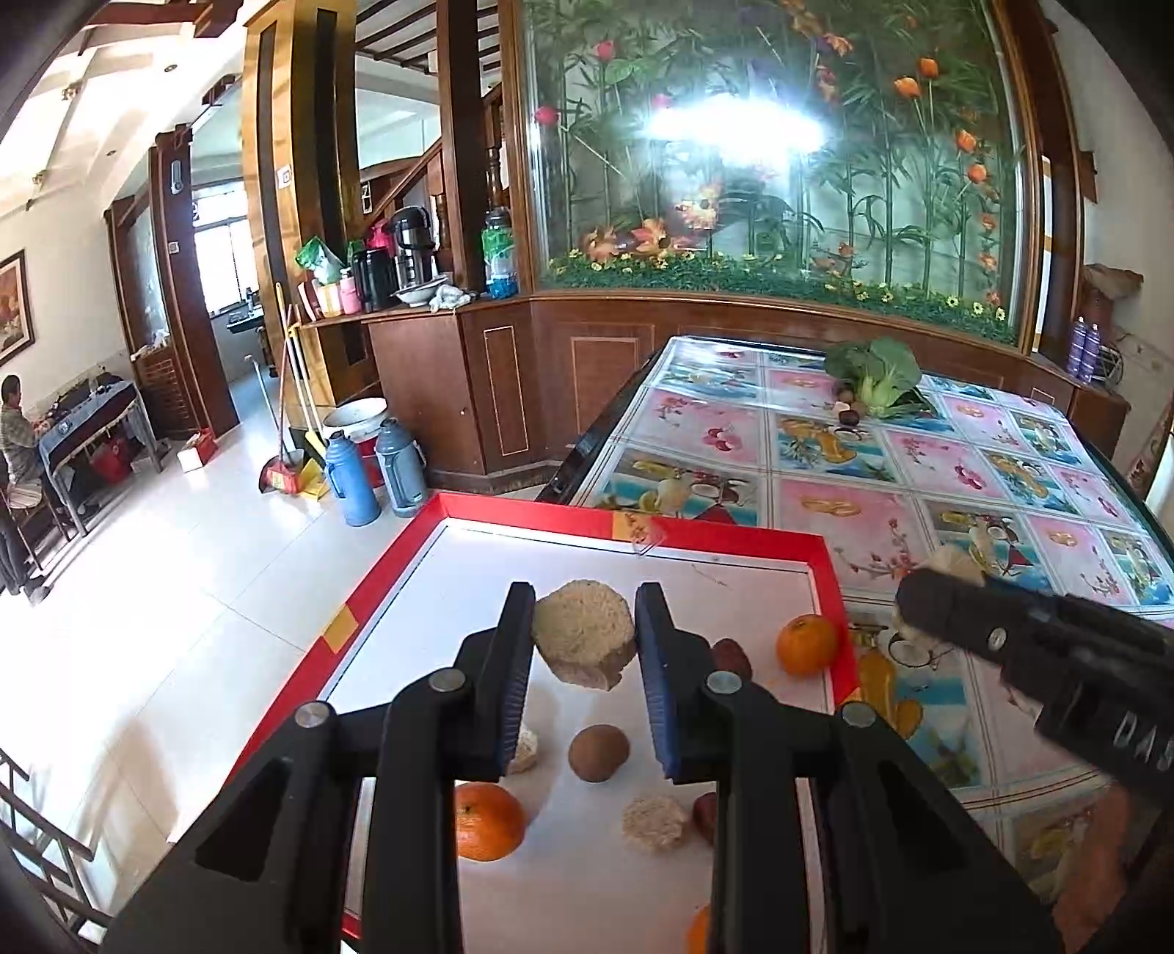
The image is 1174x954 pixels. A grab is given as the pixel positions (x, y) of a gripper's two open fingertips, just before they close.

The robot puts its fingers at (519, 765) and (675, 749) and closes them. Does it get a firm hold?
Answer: No

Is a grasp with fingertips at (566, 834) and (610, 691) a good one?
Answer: Yes

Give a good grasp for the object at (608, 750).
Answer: [[538, 816], [649, 704]]

